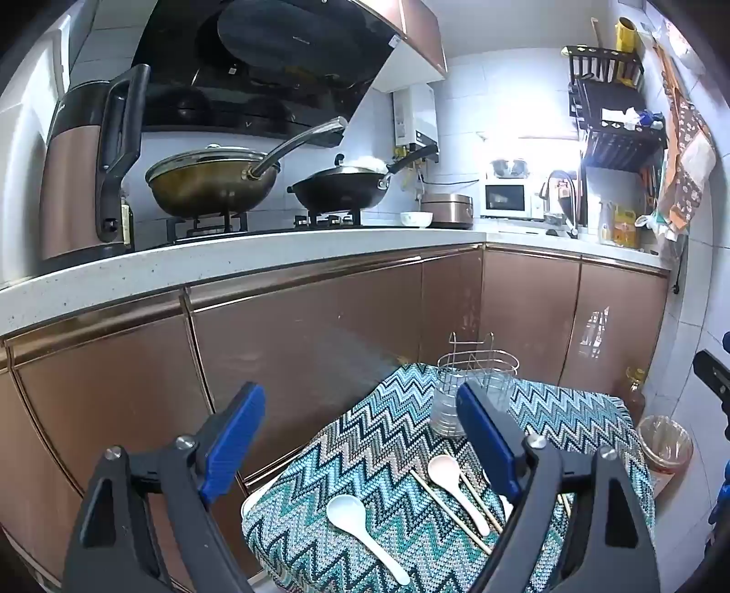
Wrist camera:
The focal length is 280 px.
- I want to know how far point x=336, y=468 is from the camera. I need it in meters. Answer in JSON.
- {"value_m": 0.380}
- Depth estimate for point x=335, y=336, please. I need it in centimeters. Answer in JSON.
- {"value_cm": 49.5}
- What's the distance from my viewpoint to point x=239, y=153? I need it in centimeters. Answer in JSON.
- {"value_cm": 44.2}
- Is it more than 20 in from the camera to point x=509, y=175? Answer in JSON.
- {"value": true}
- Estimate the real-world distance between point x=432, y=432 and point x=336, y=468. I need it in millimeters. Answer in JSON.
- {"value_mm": 182}
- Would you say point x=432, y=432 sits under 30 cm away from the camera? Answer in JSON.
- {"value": false}
